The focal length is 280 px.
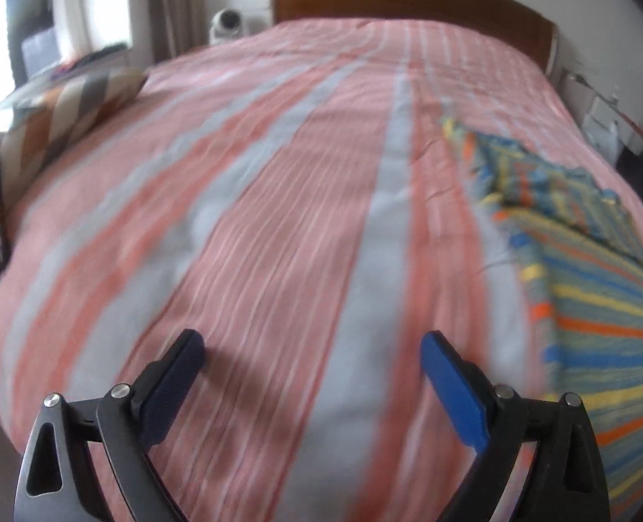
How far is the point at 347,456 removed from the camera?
3.49 inches

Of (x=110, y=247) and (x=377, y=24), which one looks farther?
(x=377, y=24)

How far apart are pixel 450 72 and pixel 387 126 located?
0.73m

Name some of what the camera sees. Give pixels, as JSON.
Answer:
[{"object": "zigzag-patterned cushion", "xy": [66, 115]}]

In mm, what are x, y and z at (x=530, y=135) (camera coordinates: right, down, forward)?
(398, -233, 377)

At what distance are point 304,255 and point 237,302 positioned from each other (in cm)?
4.4

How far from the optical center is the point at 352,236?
0.16 meters

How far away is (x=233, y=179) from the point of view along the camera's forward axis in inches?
7.41

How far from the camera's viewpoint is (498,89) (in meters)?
0.68

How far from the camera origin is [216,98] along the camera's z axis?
307 mm

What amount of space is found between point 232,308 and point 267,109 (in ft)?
0.81

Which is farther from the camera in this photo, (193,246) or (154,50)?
(154,50)

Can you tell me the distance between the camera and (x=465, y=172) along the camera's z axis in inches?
8.82

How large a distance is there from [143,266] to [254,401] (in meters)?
0.10

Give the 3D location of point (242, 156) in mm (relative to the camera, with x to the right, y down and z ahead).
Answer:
(-64, -85, 210)

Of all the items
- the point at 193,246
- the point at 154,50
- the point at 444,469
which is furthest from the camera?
the point at 154,50

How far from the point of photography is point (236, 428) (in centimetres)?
9.1

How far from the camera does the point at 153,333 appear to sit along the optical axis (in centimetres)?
11.0
